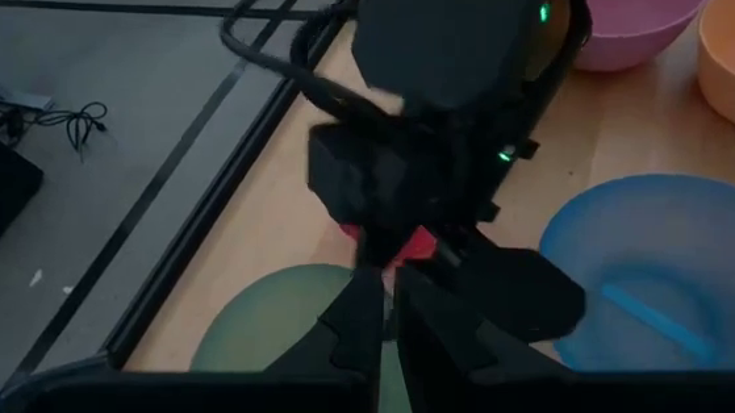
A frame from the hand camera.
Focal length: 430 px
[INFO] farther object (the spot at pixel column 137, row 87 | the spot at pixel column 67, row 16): spot at pixel column 67, row 16
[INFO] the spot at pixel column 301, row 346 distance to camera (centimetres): 6
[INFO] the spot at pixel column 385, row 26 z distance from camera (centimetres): 15
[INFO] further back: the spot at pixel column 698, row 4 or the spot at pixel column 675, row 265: spot at pixel column 698, row 4
